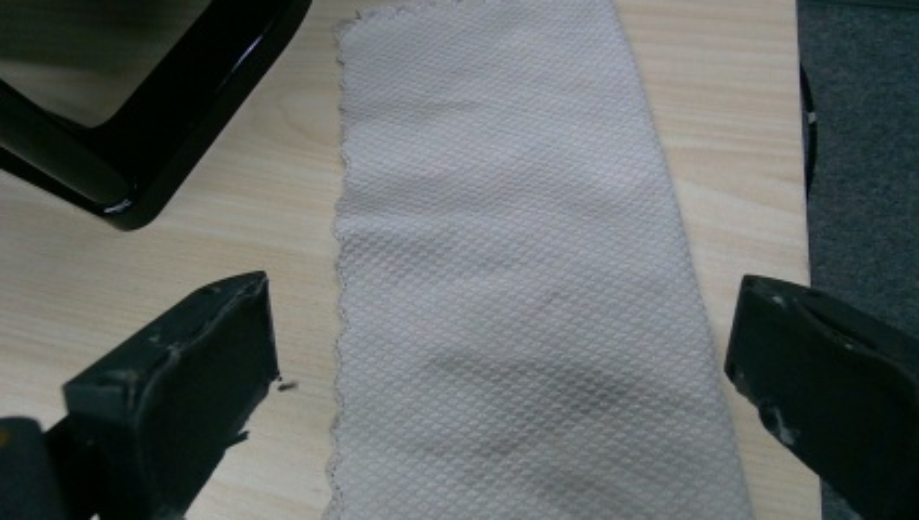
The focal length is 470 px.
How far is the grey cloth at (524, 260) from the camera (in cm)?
16.9
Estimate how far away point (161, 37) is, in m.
0.23
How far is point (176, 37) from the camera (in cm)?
23.0
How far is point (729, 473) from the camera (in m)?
0.14
